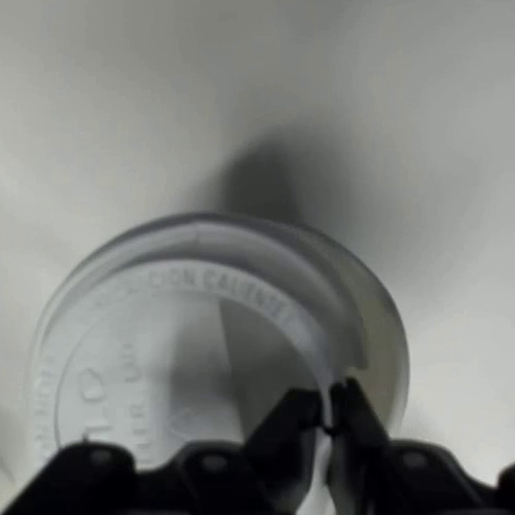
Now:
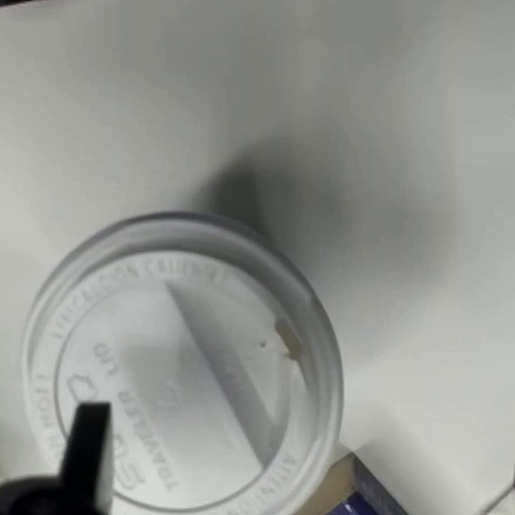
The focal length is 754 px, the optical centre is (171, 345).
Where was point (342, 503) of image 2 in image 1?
hidden
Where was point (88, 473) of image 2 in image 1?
on the gripper
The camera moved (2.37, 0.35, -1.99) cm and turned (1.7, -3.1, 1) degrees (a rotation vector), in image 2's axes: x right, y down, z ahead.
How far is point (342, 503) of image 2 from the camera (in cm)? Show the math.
In image 1: hidden, so can't triangulate
Estimated depth ≈ 27.5 cm
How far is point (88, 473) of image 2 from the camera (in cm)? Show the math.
In image 1: it moves with the camera, so can't triangulate
Estimated depth ≈ 12.8 cm
